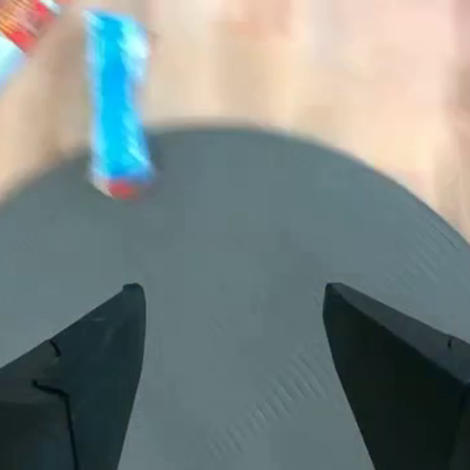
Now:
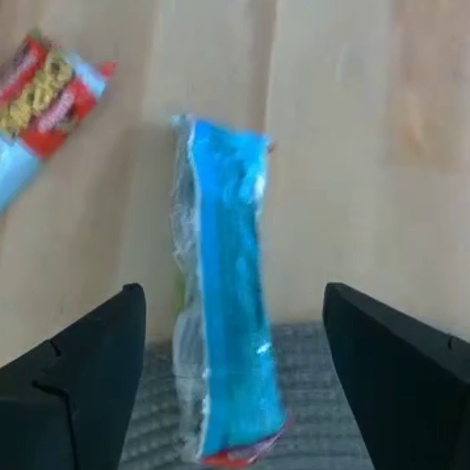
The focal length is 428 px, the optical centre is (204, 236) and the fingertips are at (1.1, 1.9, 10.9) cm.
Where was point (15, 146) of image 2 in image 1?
[6, 40]
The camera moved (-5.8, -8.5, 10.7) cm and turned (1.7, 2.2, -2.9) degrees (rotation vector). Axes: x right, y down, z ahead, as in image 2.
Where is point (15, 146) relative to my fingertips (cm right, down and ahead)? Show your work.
Match in image 1: (6, 40)
Lens distortion: small
Without the rotation = (6, 40) rotated by (-1.7, -2.2, 2.9) degrees = (-1, 42)
Parallax in y = 42 - 146 = -104 px
Pixels from centre = 42 - 236 = -194 px
Depth = (focal length * move down - pixels from centre * move ahead) / parallax = (428 * (-8.5) - (-194) * 10.7) / (-104) = (-3638 - (-2075.8)) / (-104) = -1562.2 / (-104) = 15.0 cm
Right of the camera = (x - centre x) * depth / focal length = (15 - 204) * 15.0 / 428 = -6.6 cm
Down from the camera = (y - centre y) * depth / focal length = (146 - 236) * 15.0 / 428 = -3.2 cm
Offset = (right, down, depth) - fingertips = (-6.6, -3.2, 15.0) - (1.1, 1.9, 10.9) = (-7.7, -5.1, 4.1) cm
Between the fingers? no
